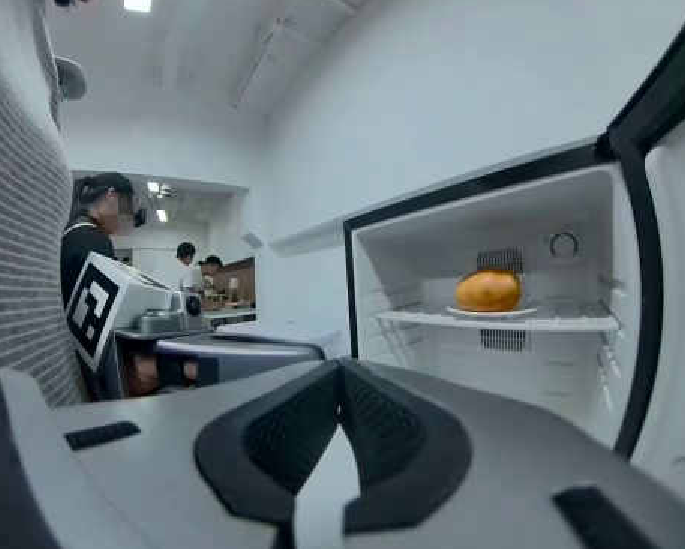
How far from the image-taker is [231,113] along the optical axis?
6.810 ft

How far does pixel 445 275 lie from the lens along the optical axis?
1.614 feet

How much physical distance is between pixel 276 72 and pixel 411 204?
262.3 centimetres

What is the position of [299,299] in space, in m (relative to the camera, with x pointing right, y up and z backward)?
(-0.378, -0.218, -1.957)

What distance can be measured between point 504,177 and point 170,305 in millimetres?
341

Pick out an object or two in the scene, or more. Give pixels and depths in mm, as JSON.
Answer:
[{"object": "small pale plate", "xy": [490, 312], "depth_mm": 280}]

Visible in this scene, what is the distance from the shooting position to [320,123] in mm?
1649

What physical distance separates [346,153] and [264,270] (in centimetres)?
147.7

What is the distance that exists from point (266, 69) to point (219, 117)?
0.751 meters

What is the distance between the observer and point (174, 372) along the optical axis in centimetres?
11.3

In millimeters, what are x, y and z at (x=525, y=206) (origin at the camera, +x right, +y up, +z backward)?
(229, 80, -231)

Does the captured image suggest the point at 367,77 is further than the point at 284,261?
No

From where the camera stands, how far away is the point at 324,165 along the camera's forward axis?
63.43 inches

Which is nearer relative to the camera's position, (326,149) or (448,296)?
(448,296)

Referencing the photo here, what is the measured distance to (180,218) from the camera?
149.92 inches

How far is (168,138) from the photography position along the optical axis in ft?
5.643

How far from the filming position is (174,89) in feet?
5.449

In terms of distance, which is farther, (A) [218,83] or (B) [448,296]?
(A) [218,83]
